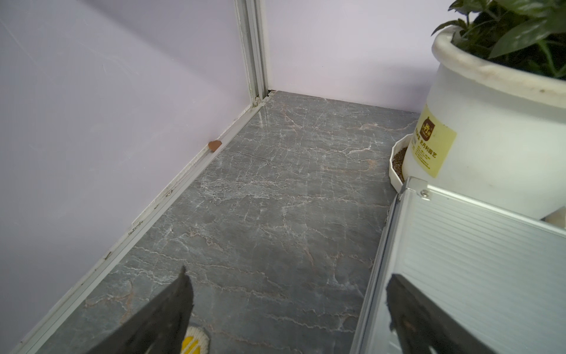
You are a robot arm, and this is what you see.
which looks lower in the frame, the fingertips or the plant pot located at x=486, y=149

the fingertips

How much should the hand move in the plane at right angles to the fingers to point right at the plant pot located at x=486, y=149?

right 152mm and up 36mm

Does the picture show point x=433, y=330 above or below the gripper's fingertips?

below

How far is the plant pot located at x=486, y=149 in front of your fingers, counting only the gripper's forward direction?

79mm

